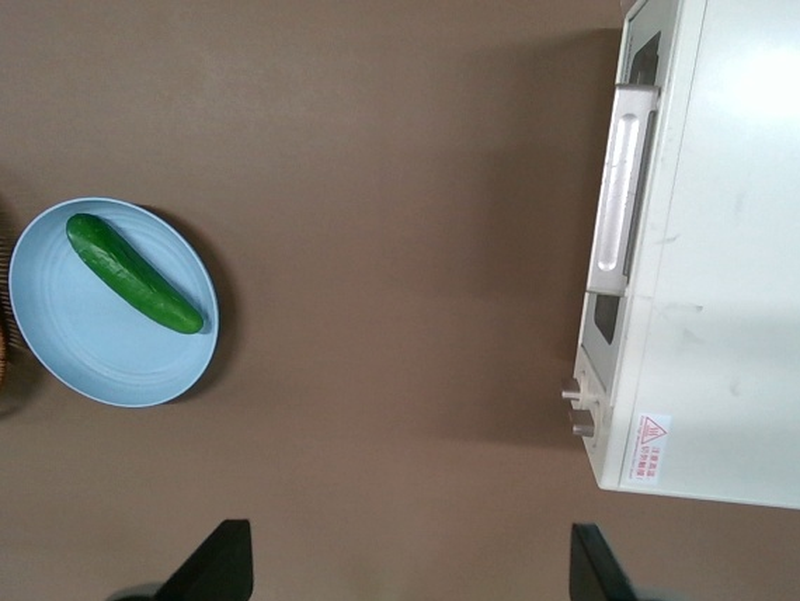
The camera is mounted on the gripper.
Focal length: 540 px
<question>If only the left half of the picture were kept, would the silver bar handle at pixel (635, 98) be cropped out?
A. no
B. yes</question>
<answer>B</answer>
<question>Pushing it toward the image centre, which direction does the silver bar handle go: right or left?
A. left
B. right</question>
<answer>A</answer>
